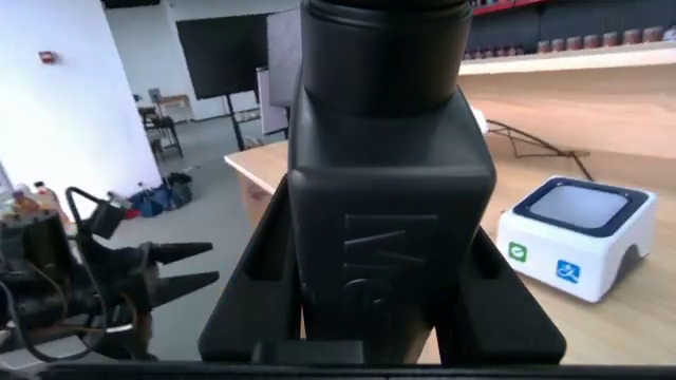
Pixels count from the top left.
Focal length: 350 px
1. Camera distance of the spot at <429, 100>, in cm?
6.4 cm from the camera.
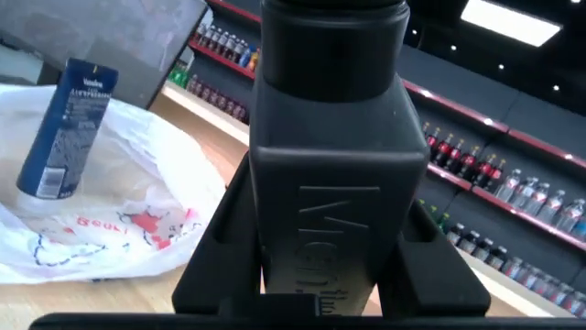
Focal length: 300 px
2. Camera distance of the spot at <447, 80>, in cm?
234.0 cm from the camera.
